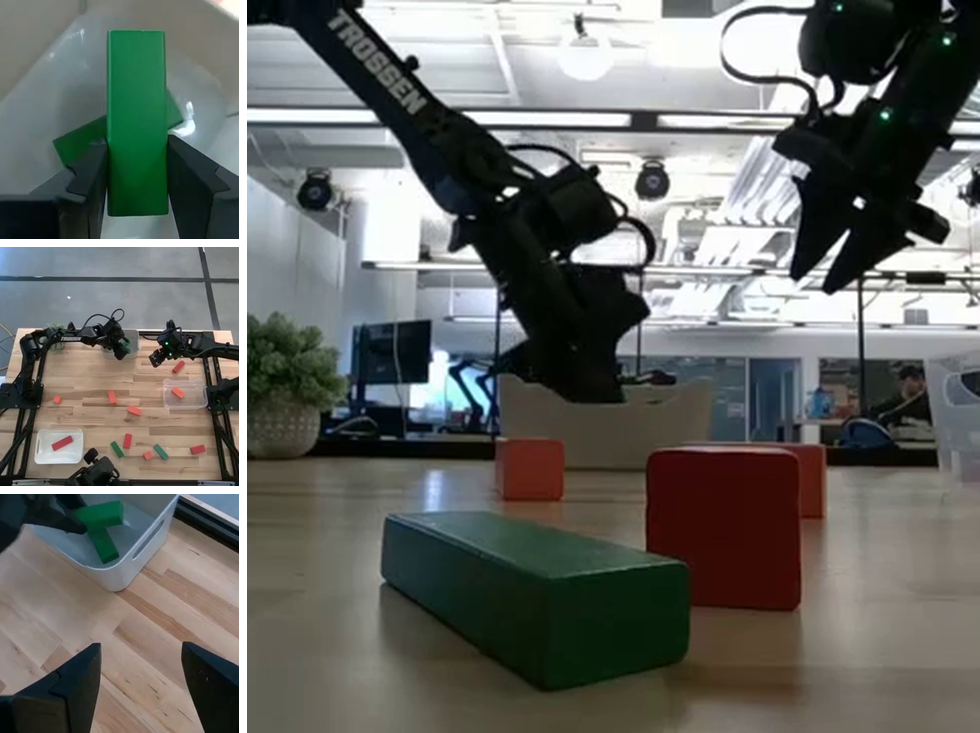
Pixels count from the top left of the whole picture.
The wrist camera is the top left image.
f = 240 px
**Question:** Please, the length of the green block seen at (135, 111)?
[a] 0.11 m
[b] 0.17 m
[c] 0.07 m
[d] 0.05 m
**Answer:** c

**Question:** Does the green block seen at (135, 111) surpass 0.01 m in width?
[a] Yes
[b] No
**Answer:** a

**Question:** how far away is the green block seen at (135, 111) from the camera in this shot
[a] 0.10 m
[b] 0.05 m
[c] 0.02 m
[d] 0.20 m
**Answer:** a

